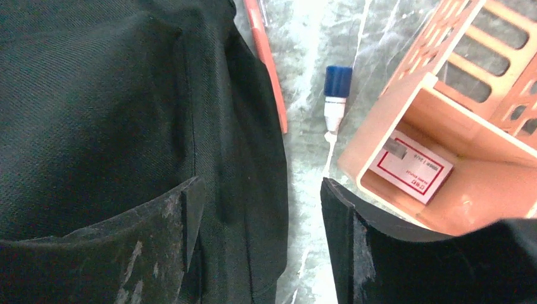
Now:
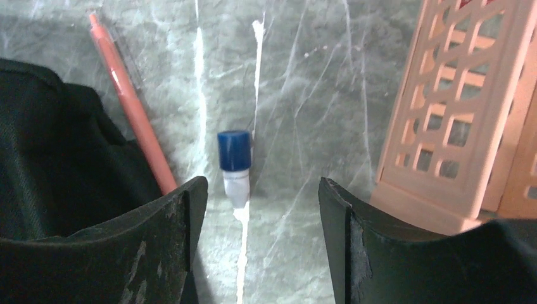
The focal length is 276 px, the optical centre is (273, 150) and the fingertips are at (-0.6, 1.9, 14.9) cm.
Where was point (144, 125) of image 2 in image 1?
[267, 56]
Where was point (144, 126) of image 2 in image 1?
[267, 56]
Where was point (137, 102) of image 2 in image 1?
[265, 37]
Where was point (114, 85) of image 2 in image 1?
[250, 20]
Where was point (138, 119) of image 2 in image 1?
[264, 50]
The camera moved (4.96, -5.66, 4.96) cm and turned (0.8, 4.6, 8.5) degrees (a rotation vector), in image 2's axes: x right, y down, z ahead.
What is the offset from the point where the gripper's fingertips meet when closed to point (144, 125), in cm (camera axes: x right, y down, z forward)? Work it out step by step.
Same point in image 1: (267, 56)
Lens distortion: small
Corrected for the turn = (267, 56) rotated by (-0.8, -4.6, -8.5) degrees = (231, 63)
Shift in x = 231 − 144 = 87 px
Pixels from centre = 231 − 273 = -42 px
Depth = (focal length × move right − pixels from centre × move ahead) / shift = (276 × 4.96 − (-42) × 4.96) / 87 = (1368.96 − (-208.32)) / 87 = 1577.28 / 87 = 18.1 cm
Right of the camera = (x − centre x) × depth / focal length = (144 − 273) × 18.1 / 276 = -8.5 cm
Down from the camera = (y − centre y) × depth / focal length = (125 − 150) × 18.1 / 276 = -1.6 cm
Offset = (right, down, depth) − fingertips = (-8.5, -1.6, 18.1) − (-0.6, 1.9, 14.9) = (-7.9, -3.5, 3.2) cm
Between the fingers? no
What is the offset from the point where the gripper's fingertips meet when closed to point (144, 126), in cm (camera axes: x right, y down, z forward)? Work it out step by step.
Same point in image 1: (267, 56)
Lens distortion: small
Corrected for the turn = (267, 56) rotated by (-0.8, -4.6, -8.5) degrees = (231, 63)
Shift in x = 231 − 144 = 87 px
Pixels from centre = 231 − 273 = -42 px
Depth = (focal length × move right − pixels from centre × move ahead) / shift = (276 × 4.96 − (-42) × 4.96) / 87 = (1368.96 − (-208.32)) / 87 = 1577.28 / 87 = 18.1 cm
Right of the camera = (x − centre x) × depth / focal length = (144 − 273) × 18.1 / 276 = -8.5 cm
Down from the camera = (y − centre y) × depth / focal length = (126 − 150) × 18.1 / 276 = -1.6 cm
Offset = (right, down, depth) − fingertips = (-8.5, -1.6, 18.1) − (-0.6, 1.9, 14.9) = (-7.9, -3.5, 3.2) cm
Between the fingers? no
